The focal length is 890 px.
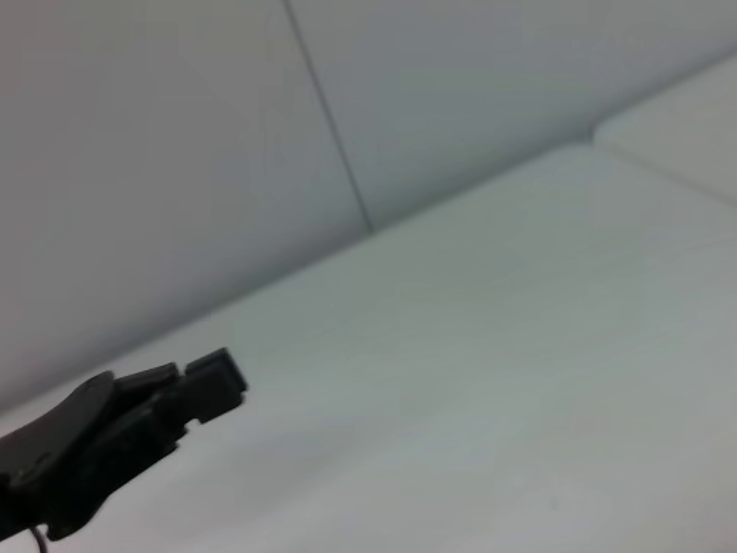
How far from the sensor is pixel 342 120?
701 mm

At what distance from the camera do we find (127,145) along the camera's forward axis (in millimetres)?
657

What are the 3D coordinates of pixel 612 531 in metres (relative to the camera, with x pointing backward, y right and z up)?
(-0.382, 0.106, -0.111)

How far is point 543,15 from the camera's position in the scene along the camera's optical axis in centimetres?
71.2

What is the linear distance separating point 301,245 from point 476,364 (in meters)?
0.255

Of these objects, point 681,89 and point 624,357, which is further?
point 681,89

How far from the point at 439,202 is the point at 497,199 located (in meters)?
0.057

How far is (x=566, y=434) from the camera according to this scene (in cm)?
44.5

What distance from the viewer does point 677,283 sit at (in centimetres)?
52.0

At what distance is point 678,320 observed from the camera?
1.610ft

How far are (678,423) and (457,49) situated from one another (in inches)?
15.10

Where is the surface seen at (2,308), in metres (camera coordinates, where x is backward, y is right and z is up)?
(-0.675, -0.269, -0.024)

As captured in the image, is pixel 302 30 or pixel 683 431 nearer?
pixel 683 431

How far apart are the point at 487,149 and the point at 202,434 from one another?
344 mm

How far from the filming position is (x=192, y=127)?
0.666 m

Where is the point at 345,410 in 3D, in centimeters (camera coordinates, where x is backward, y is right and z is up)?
(-53.3, -1.4, -8.0)

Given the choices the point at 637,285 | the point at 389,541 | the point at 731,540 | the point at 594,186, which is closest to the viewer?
the point at 731,540

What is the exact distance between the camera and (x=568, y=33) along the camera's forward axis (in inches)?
28.57

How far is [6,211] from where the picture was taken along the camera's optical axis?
25.51 inches

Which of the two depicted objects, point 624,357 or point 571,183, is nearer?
point 624,357

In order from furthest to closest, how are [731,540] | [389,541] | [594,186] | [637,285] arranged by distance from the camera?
[594,186] > [637,285] > [389,541] > [731,540]

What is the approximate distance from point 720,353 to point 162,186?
416 millimetres

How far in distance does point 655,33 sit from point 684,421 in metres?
0.435
